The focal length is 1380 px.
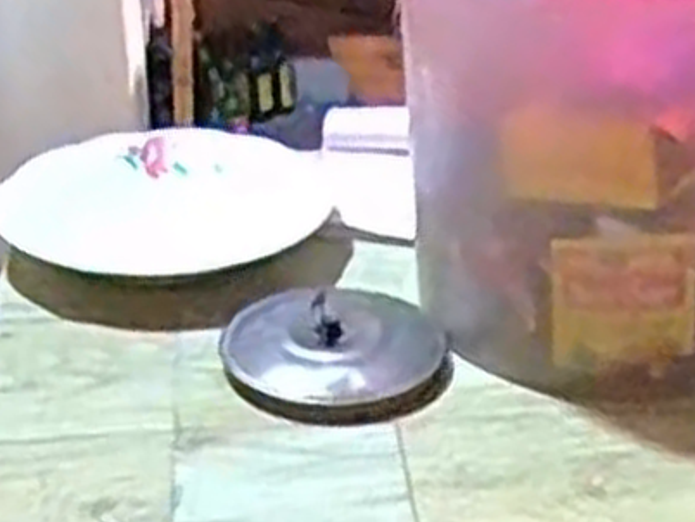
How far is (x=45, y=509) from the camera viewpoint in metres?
0.650

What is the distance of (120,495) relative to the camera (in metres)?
0.656

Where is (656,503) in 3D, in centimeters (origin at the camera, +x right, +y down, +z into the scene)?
(14.7, 11.6, 65.6)

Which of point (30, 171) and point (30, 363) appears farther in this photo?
point (30, 171)

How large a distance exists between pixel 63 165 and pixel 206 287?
0.142 metres

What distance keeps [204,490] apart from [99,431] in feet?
0.237

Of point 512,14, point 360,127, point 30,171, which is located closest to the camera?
point 512,14

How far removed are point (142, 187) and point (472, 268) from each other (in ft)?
0.943

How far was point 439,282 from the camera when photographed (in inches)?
30.14

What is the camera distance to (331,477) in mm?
670

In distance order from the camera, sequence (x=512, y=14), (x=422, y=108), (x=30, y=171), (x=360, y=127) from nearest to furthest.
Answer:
(x=512, y=14) → (x=422, y=108) → (x=30, y=171) → (x=360, y=127)

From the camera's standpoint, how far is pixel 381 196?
1.002 metres

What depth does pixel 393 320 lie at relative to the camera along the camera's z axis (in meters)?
0.758

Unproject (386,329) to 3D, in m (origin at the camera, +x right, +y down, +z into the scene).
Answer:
(0.021, 0.037, 0.750)

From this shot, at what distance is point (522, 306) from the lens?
29.03 inches

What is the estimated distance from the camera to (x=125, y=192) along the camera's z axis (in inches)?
36.35

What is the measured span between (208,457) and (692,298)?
25.9 centimetres

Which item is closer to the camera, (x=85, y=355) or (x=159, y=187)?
(x=85, y=355)

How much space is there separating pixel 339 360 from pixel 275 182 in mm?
265

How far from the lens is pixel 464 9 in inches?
26.82

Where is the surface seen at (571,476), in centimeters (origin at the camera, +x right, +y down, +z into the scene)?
(11.0, 10.6, 67.7)

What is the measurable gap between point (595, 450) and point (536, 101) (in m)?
0.179

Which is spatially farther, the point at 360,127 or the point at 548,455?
the point at 360,127
